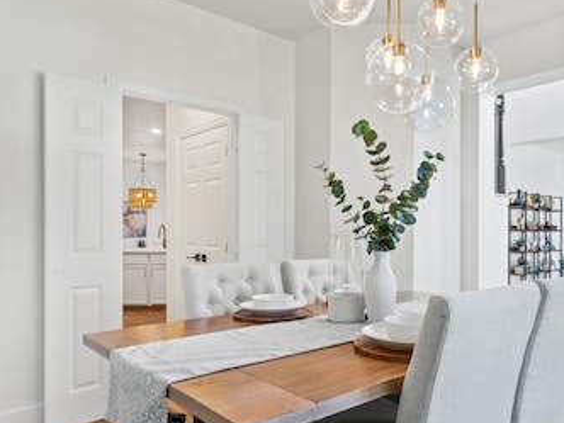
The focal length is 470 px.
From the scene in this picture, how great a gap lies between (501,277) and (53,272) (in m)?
3.61

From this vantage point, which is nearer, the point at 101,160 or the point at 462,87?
the point at 462,87

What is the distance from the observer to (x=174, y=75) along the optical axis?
3.52 m

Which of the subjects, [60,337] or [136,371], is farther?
[60,337]

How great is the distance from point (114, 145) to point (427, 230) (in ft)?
7.75

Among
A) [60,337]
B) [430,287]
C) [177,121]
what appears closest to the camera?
[60,337]

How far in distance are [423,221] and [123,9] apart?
8.55 ft

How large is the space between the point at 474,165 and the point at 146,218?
620 cm

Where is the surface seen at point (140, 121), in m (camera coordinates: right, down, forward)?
(-1.71, -1.11, 6.32)

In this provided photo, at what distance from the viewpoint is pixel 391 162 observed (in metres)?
3.78

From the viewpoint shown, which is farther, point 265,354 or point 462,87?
point 462,87

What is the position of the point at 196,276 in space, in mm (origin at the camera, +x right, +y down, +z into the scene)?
(-377, 301, 2255)

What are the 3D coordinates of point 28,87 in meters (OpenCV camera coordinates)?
(-1.42, -0.70, 3.00)

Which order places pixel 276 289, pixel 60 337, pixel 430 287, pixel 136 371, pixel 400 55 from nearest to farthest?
pixel 136 371, pixel 400 55, pixel 276 289, pixel 60 337, pixel 430 287

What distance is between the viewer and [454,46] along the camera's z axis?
406 cm

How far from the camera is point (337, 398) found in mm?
1112

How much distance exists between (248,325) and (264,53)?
106 inches

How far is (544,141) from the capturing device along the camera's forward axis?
7.10 meters

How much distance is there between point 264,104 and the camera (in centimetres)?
398

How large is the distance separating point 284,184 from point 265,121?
0.54 meters

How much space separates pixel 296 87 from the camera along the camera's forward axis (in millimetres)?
4112

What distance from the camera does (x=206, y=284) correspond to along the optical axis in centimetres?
227

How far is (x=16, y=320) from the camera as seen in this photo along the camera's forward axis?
9.62 feet
